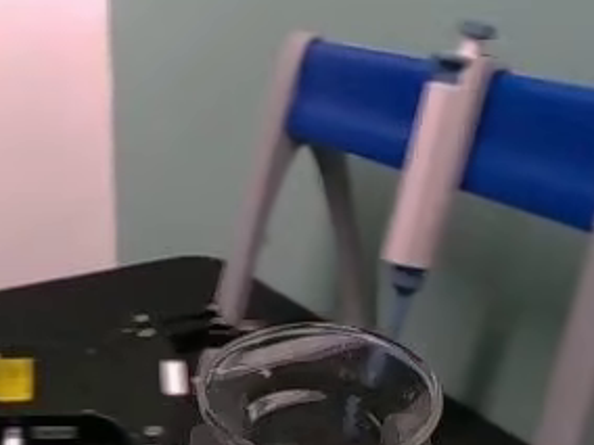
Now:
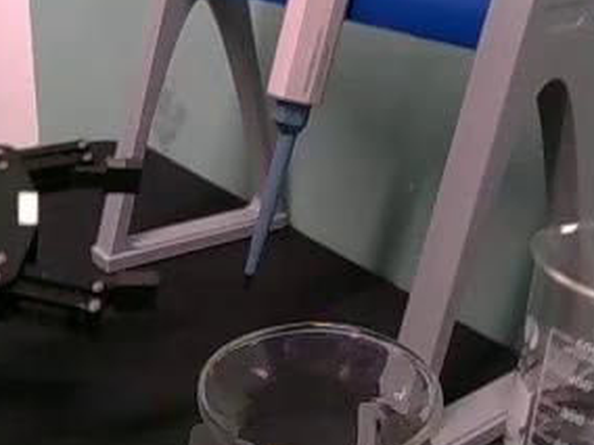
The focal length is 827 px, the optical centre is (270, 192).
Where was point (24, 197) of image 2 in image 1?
[166, 365]
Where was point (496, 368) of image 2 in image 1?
out of view
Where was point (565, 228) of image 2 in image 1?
out of view
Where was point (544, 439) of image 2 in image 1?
out of view
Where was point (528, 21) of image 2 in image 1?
out of view
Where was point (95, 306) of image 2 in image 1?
out of view
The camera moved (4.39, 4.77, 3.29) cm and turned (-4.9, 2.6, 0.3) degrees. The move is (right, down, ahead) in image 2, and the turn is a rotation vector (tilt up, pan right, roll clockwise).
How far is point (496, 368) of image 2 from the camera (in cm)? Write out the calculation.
Match in image 1: out of view, so can't triangulate
Depth by eye ~ 49.4 cm
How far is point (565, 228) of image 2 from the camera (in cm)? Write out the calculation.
Match in image 1: out of view, so can't triangulate
Depth by eye ~ 40.9 cm
